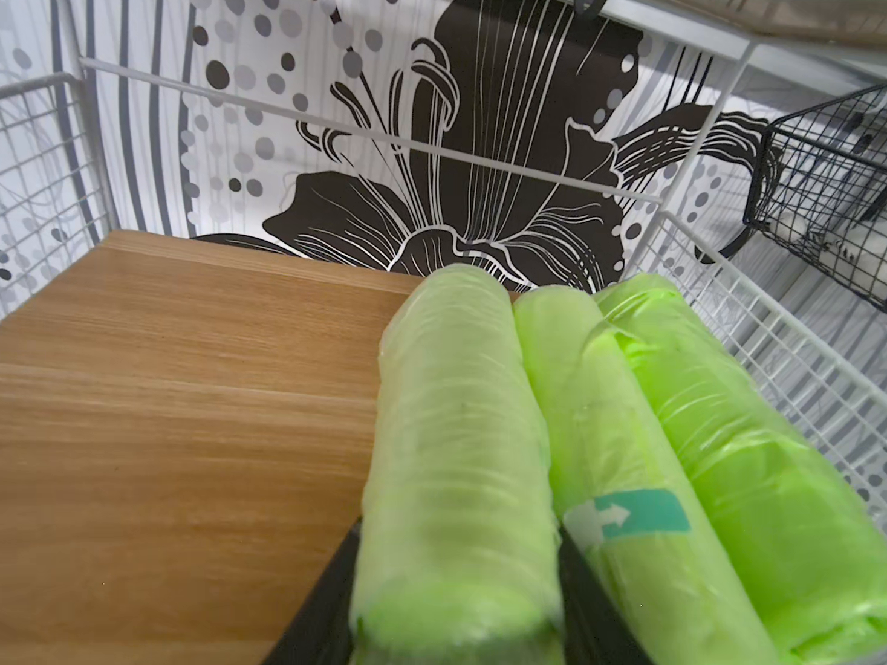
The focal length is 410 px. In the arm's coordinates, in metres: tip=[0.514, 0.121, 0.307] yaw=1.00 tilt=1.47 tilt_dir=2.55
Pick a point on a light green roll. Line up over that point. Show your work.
Light green roll: pixel (454, 445)
Spot straight below the gripper: (458, 538)
Gap right in the image: about -0.006 m
Gap up in the image: about 0.002 m
Image right, in the arm's axes = (cos(yaw), sin(yaw)) = (cos(1.00), sin(1.00)) = (0.540, 0.841)
Image up, in the arm's axes = (-sin(yaw), cos(yaw)) = (-0.841, 0.540)
Move = gap right * image right + gap up * image up = -0.006 * (0.540, 0.841) + 0.002 * (-0.841, 0.540) = (-0.005, -0.004) m
Goal = tip + move = (0.514, 0.121) + (-0.005, -0.004) = (0.509, 0.117) m
Length of the move = sqrt((-0.005)^2 + (-0.004)^2) = 0.006 m
Already lined up (within 0.02 m)? 0.006 < 0.02, so yes
